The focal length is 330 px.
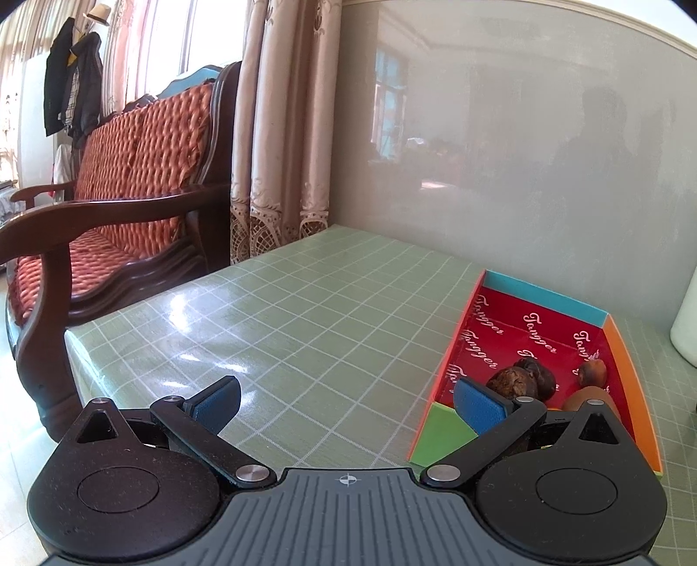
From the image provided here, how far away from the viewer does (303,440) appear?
0.200m

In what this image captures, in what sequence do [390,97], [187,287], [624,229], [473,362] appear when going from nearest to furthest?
[473,362] < [187,287] < [624,229] < [390,97]

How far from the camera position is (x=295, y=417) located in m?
0.217

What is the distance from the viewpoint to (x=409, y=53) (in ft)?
1.625

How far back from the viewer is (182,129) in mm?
686

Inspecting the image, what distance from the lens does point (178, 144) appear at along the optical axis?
2.287 feet

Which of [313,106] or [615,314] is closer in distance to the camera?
[615,314]

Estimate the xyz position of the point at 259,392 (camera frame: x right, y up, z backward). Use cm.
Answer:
(-6.8, -6.9, -23.4)

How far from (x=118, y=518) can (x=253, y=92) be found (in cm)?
67.9

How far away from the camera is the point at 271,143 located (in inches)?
22.29

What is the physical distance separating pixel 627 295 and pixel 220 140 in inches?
35.78

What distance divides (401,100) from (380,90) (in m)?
0.052

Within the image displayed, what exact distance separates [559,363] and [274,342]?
0.295 m

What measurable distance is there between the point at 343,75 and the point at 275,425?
0.683 metres

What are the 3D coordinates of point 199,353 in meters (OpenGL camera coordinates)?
(-0.130, -0.046, -0.262)

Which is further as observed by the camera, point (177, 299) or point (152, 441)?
point (177, 299)

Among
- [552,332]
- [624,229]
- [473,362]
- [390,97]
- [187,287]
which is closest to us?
[473,362]

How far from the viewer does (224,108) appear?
62.4cm

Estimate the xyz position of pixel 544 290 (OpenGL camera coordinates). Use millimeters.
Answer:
(221, 12, -321)

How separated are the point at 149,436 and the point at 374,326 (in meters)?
0.268

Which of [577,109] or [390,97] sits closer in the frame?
[577,109]

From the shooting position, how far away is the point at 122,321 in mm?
284

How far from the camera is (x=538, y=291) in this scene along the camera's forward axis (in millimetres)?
325
